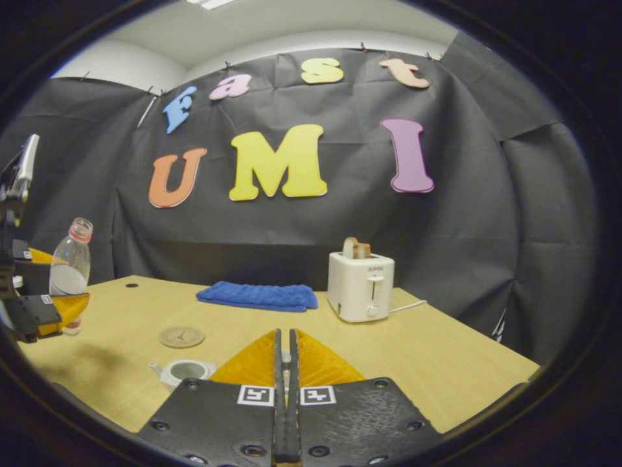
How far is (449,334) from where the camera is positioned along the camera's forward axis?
0.335 metres

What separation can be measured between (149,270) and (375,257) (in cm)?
98.9

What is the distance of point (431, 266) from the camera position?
0.648 metres

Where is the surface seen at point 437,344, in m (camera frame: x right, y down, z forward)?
(0.254, 0.228, 0.304)

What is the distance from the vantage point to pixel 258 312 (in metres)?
0.518

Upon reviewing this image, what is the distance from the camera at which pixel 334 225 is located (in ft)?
2.308

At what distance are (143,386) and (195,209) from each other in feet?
2.523

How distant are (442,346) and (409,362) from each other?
92mm

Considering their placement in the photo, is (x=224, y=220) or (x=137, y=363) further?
(x=224, y=220)

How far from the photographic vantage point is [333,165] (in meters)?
0.703

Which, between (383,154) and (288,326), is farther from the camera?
(383,154)

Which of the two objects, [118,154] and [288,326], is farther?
[118,154]

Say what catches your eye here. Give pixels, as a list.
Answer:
- teapot (184, 371)

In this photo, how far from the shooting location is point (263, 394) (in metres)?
0.057

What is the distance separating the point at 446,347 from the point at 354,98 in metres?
0.942

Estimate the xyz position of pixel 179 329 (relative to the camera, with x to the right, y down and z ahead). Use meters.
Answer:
(-0.276, 0.229, 0.346)

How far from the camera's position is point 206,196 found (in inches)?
30.68

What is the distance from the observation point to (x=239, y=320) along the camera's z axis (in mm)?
453
